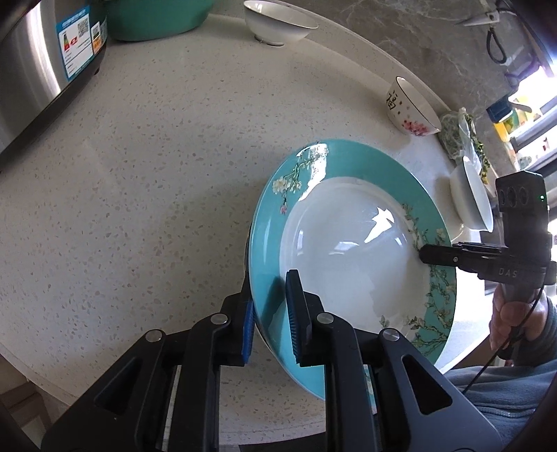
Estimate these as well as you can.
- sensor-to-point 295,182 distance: 0.156 meters.
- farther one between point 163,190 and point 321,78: Point 321,78.
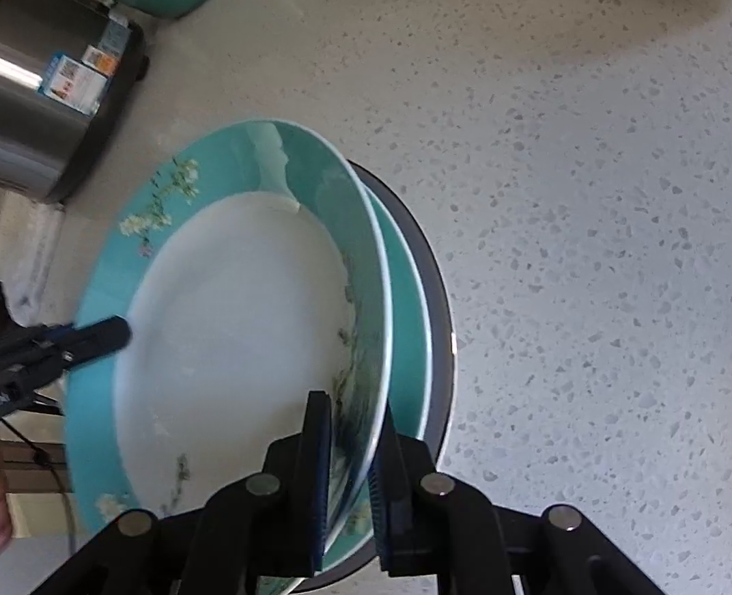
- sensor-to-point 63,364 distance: 0.181 meters.
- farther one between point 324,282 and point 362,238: Point 324,282.
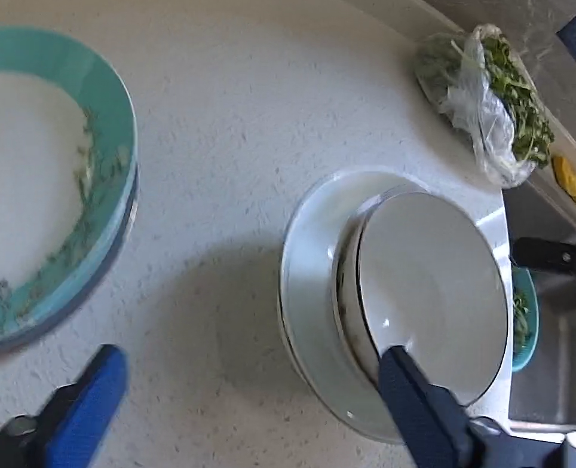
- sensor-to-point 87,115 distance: 0.196 meters.
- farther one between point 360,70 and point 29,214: Point 360,70.
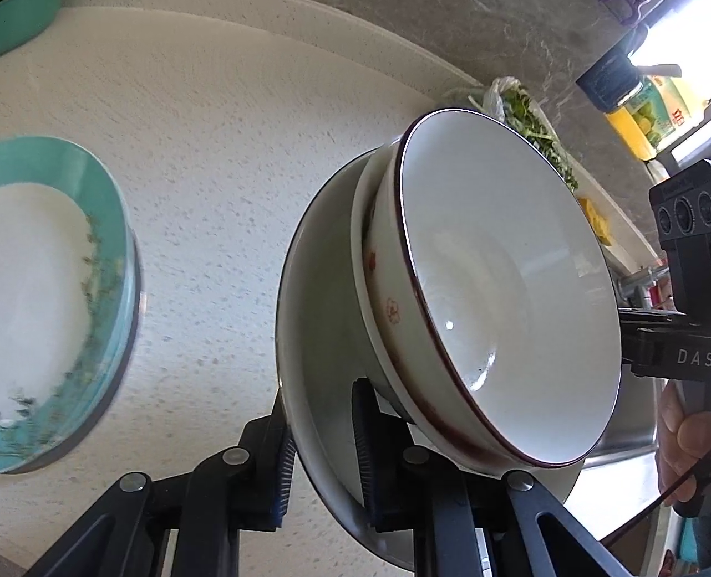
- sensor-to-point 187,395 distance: 0.168 meters.
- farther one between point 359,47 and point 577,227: Point 359,47.
